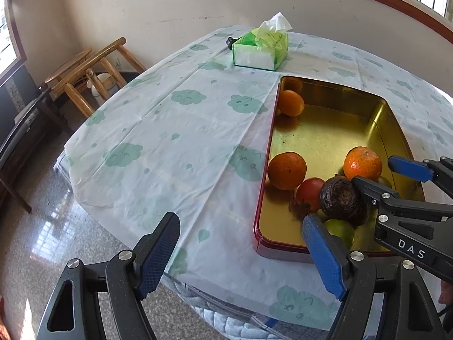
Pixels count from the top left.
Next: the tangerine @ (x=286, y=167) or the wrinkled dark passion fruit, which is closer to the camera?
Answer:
The wrinkled dark passion fruit.
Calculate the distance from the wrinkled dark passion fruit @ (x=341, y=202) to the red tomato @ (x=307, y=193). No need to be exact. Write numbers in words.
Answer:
Four centimetres.
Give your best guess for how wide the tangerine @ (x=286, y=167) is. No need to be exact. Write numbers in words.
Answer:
Four centimetres.
